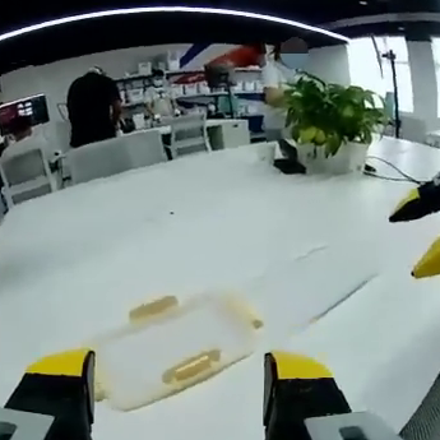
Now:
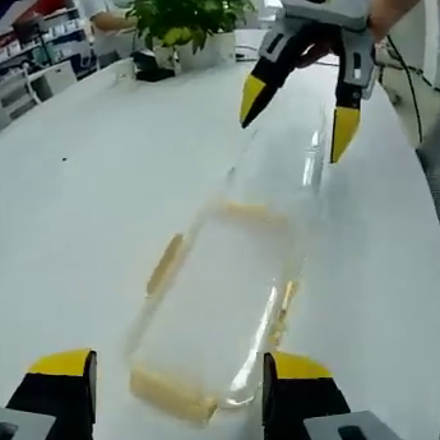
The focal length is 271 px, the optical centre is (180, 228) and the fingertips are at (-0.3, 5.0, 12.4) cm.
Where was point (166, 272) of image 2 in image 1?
[150, 314]
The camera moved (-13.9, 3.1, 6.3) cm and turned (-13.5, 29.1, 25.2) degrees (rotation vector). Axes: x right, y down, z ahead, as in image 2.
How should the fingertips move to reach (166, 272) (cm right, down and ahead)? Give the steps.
Match in image 1: (150, 314)
Lens distortion: small
Corrected for the turn = (150, 314) rotated by (13.5, -29.1, -25.2) degrees = (33, 294)
Disparity in x = 33 − 166 = -133 px
Pixels from centre = 33 − 180 = -147 px
Depth = (focal length × move right − pixels from centre × move ahead) ÷ disparity = (271 × (-13.9) − (-147) × 6.3) ÷ (-133) = (-3766.9 − (-926.1)) ÷ (-133) = -2840.8 ÷ (-133) = 21.4 cm
Right of the camera = (x − centre x) × depth ÷ focal length = (166 − 180) × 21.4 ÷ 271 = -1.1 cm
Down from the camera = (y − centre y) × depth ÷ focal length = (272 − 228) × 21.4 ÷ 271 = 3.5 cm
Offset = (right, down, depth) − fingertips = (-1.1, 3.5, 21.4) − (-0.3, 5.0, 12.4) = (-0.8, -1.5, 9.0) cm
Between the fingers? no
